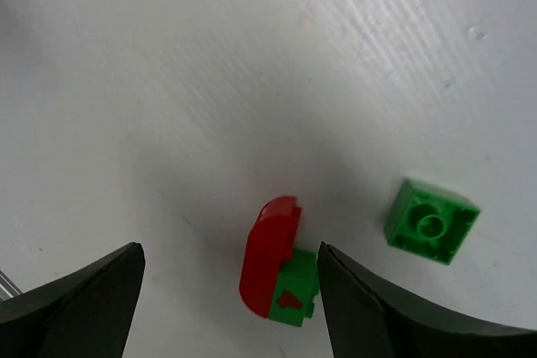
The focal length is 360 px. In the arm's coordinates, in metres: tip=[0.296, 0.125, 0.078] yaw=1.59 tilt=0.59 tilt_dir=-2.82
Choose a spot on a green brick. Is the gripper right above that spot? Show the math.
Green brick: pixel (430, 220)
Spot straight below the gripper: (257, 204)
Offset right in the image ~ 0.089 m
Offset up in the image ~ 0.004 m
Image right, in the arm's axes = (cos(yaw), sin(yaw)) = (cos(1.59), sin(1.59)) = (-0.019, 1.000)
Image up, in the arm's axes = (-sin(yaw), cos(yaw)) = (-1.000, -0.019)
Move = offset right * image right + offset up * image up = 0.089 * (-0.019, 1.000) + 0.004 * (-1.000, -0.019) = (-0.006, 0.089) m
Goal = tip + move = (0.296, 0.125) + (-0.006, 0.089) = (0.290, 0.214) m
Length of the move = sqrt((-0.006)**2 + 0.089**2) = 0.089 m
Lined up (within 0.02 m)? 0.089 >= 0.02, so no
